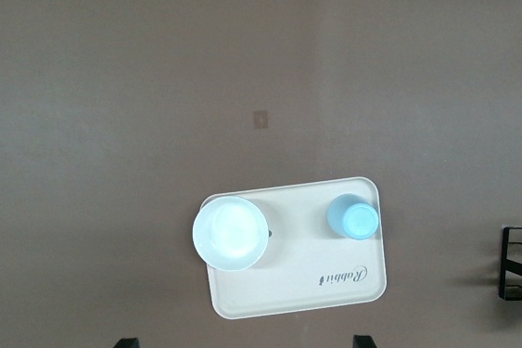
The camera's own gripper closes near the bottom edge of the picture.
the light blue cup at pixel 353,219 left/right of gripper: right
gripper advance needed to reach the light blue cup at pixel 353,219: 362mm
